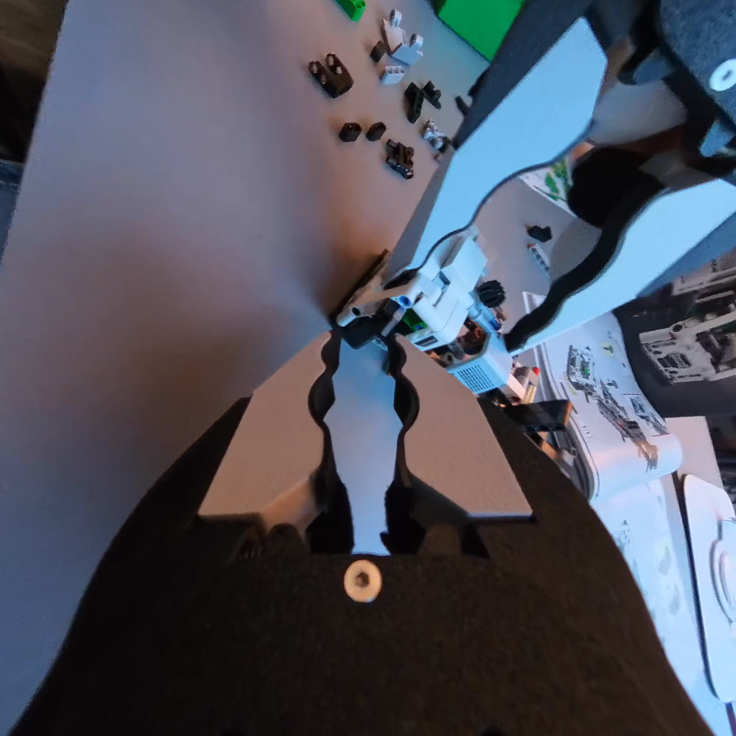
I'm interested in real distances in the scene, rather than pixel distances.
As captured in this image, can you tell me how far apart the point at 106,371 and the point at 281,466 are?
0.335 ft

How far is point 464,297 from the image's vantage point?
14.8 centimetres

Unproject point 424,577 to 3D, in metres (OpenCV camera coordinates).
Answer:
(0.009, 0.034, 0.050)

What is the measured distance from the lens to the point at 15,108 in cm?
52.7

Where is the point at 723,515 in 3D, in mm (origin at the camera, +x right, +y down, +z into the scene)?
(482, 199, 418)

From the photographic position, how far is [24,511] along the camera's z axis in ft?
0.346

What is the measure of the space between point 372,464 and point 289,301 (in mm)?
103

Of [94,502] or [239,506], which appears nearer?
[239,506]

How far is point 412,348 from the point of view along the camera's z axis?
0.391 ft

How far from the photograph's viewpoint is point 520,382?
0.611 feet

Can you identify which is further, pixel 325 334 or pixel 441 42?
pixel 441 42

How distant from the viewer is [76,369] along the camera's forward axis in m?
0.120

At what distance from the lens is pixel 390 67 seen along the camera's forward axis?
244 mm

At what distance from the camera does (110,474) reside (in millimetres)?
119

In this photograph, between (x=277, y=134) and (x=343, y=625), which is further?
(x=277, y=134)

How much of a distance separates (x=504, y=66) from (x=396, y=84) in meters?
0.225

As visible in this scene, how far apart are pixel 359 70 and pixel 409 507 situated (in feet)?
1.019

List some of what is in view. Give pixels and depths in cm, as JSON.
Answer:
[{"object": "green box", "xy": [470, 23], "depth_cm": 31.6}]
